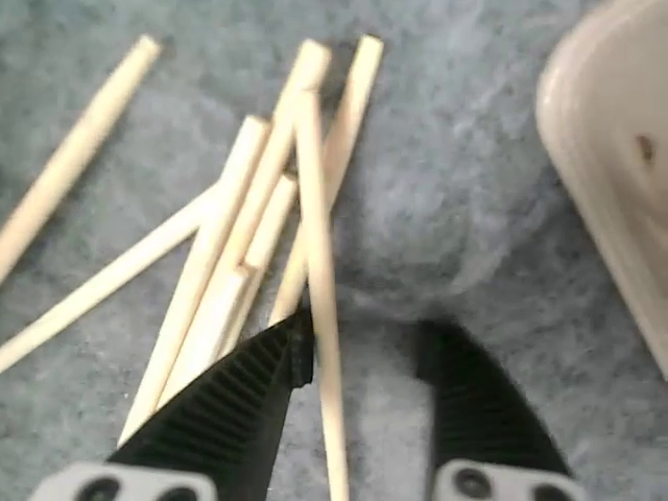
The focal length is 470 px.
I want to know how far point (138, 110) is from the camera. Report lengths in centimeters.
9.4 centimeters
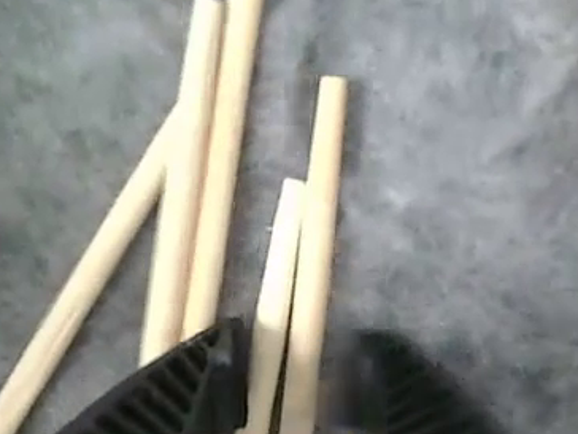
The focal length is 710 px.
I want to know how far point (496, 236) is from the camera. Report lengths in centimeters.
11.9 centimeters
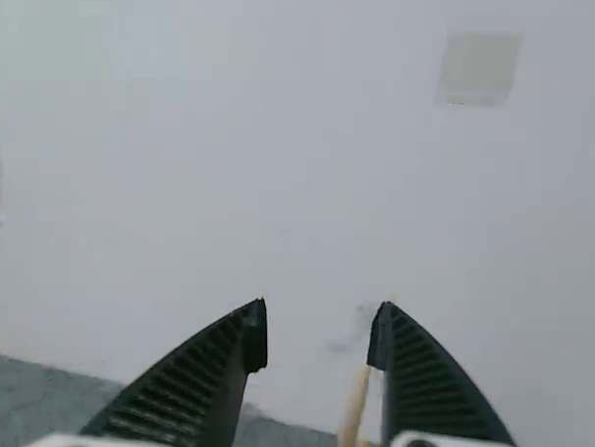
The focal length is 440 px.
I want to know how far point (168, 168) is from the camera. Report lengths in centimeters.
43.4 centimeters
